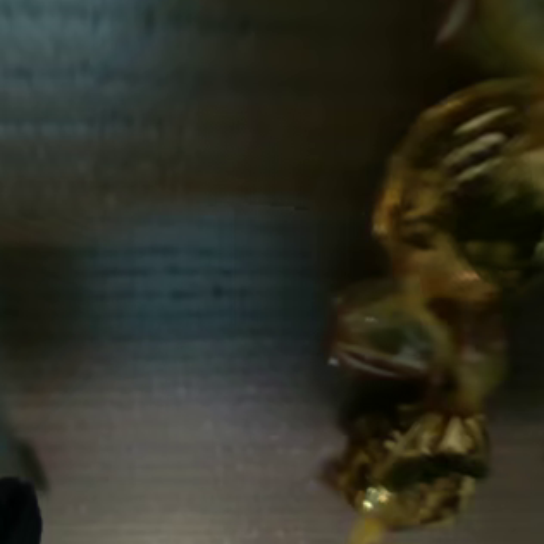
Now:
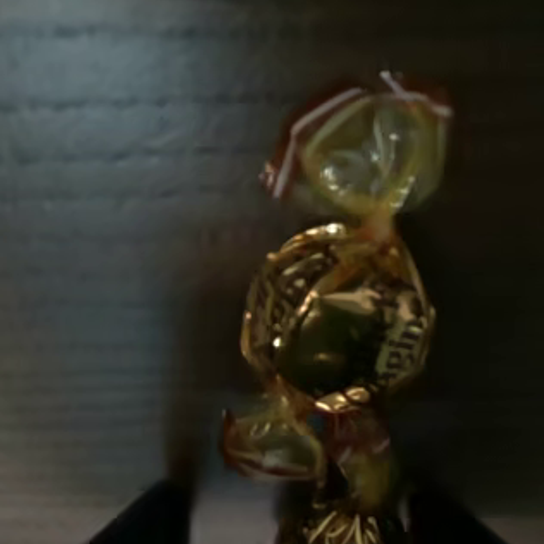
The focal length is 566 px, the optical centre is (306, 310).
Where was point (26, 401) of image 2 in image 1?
[75, 286]
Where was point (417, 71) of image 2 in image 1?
out of view
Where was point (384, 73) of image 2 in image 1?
out of view
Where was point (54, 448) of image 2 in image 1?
[99, 340]
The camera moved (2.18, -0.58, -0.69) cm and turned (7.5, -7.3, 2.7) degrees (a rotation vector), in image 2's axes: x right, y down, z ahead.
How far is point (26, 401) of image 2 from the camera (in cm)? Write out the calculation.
Match in image 1: (75, 286)
Lens distortion: small
Without the rotation = (75, 286) rotated by (-7.5, 7.3, -2.7) degrees = (156, 369)
Disparity in x = 156 - 26 = 130 px
Pixels from centre = 156 - 306 = -150 px
Depth = (focal length * move right - pixels from centre * move ahead) / disparity = (566 * 2.18 - (-150) * (-0.69)) / 130 = (1233.88 - 103.5) / 130 = 1130.38 / 130 = 8.7 cm
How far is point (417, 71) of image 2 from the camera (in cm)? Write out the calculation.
Match in image 1: out of view, so can't triangulate
Depth ≈ 6.3 cm
